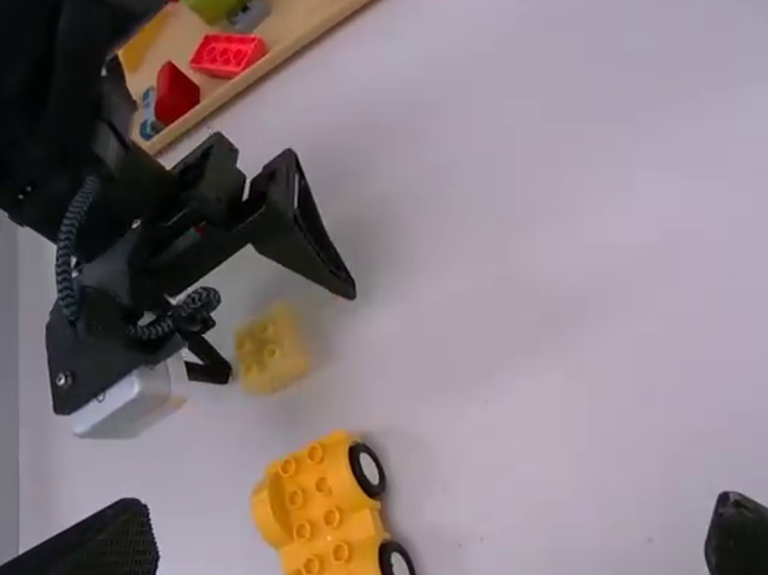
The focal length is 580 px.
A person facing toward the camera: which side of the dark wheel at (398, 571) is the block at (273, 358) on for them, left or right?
Right.

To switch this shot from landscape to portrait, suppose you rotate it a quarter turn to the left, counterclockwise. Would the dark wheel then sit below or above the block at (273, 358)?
Above.

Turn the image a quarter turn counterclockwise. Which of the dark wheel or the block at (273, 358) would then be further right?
The dark wheel.

